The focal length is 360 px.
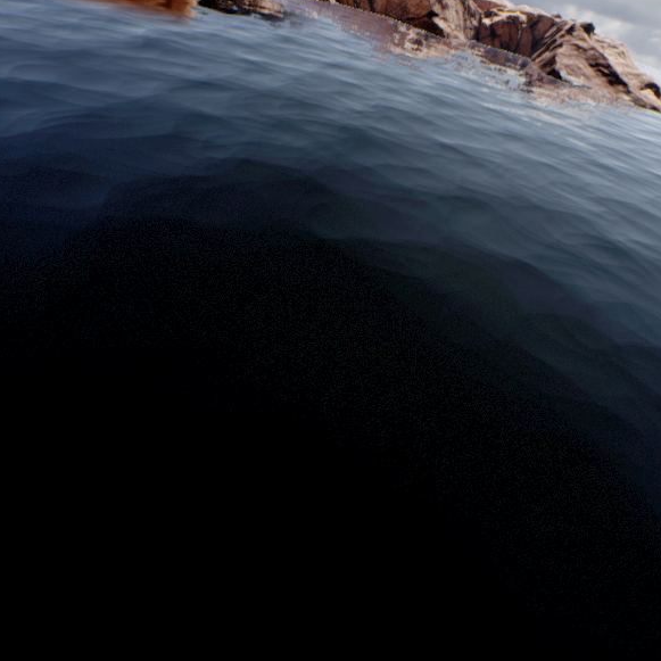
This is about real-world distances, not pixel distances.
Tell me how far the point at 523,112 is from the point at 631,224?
28469 mm

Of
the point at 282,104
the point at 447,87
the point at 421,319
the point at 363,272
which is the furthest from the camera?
the point at 447,87

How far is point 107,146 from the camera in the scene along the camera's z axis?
1714cm

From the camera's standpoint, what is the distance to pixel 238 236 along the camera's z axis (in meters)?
14.7

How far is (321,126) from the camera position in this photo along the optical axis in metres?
25.4

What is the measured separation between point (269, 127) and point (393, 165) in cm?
838

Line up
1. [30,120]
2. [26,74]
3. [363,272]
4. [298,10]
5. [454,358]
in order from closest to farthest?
[454,358] → [363,272] → [30,120] → [26,74] → [298,10]

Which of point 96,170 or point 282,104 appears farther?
point 282,104

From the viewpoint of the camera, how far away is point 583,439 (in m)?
11.5

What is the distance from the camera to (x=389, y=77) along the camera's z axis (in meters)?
41.4

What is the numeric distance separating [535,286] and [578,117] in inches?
2072

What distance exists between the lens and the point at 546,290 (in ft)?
56.5

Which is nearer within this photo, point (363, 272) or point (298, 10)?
point (363, 272)

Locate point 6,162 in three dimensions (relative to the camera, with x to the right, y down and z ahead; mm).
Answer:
(-12990, -6771, 14585)

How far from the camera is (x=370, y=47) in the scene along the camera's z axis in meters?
53.0

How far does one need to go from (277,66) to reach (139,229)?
2923cm

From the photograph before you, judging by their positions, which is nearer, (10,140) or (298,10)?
(10,140)

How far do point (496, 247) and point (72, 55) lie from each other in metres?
30.0

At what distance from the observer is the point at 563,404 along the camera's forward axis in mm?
12395

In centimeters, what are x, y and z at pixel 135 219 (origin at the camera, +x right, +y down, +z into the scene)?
(-746, -430, 1394)

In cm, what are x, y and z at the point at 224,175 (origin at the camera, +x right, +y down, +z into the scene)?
(-520, -763, 1774)

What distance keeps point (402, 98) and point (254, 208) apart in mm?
28986

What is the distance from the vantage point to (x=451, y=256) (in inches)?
683
